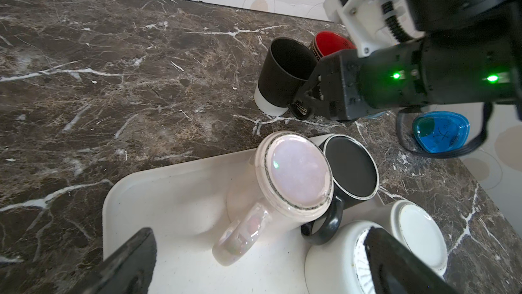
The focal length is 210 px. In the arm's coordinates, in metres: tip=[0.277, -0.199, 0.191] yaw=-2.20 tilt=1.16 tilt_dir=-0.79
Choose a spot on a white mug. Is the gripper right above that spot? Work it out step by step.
White mug: pixel (280, 195)
Where the gripper would land: (200, 277)
Offset right in the picture ≈ 0.042 m
Offset up in the picture ≈ 0.047 m
Picture right, in the arm's axes = (cos(yaw), sin(yaw)) = (cos(-2.20), sin(-2.20)) = (-0.589, -0.808)
Picture up, in the arm's axes = (-sin(yaw), cos(yaw)) = (0.808, -0.589)
Move = offset right × picture right + offset up × picture up = 0.042 × (-0.589, -0.808) + 0.047 × (0.808, -0.589) = (0.013, -0.062) m
Goal = tip + move = (0.277, -0.199) + (0.013, -0.062) = (0.290, -0.261) m
Distance to move = √(0.013² + (-0.062)²) = 0.063 m
Lined up (within 0.02 m)? 0.063 ≥ 0.02, so no
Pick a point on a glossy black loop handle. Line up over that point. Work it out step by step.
Glossy black loop handle: pixel (321, 237)
Where the gripper would land: (200, 277)
Offset right in the picture ≈ 0.114 m
Offset up in the picture ≈ 0.031 m
Picture right, in the arm's axes = (cos(yaw), sin(yaw)) = (cos(-2.20), sin(-2.20)) = (-0.589, -0.808)
Picture up, in the arm's axes = (-sin(yaw), cos(yaw)) = (0.808, -0.589)
Move = offset right × picture right + offset up × picture up = 0.114 × (-0.589, -0.808) + 0.031 × (0.808, -0.589) = (-0.042, -0.110) m
Goal = tip + move = (0.277, -0.199) + (-0.042, -0.110) = (0.235, -0.309) m
Distance to move = √((-0.042)² + (-0.110)²) = 0.118 m
Lined up before the move (within 0.02 m)? 0.118 ≥ 0.02, so no
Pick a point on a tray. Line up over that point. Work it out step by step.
Tray: pixel (170, 199)
Where the gripper would land: (200, 277)
Offset right in the picture ≈ -0.048 m
Offset up in the picture ≈ 0.070 m
Picture right, in the arm's axes = (cos(yaw), sin(yaw)) = (cos(-2.20), sin(-2.20)) = (-0.589, -0.808)
Picture up, in the arm's axes = (-sin(yaw), cos(yaw)) = (0.808, -0.589)
Move = offset right × picture right + offset up × picture up = -0.048 × (-0.589, -0.808) + 0.070 × (0.808, -0.589) = (0.085, -0.002) m
Goal = tip + move = (0.277, -0.199) + (0.085, -0.002) = (0.362, -0.201) m
Distance to move = √(0.085² + (-0.002)²) = 0.085 m
Lined up before the move (within 0.02 m)? 0.085 ≥ 0.02, so no
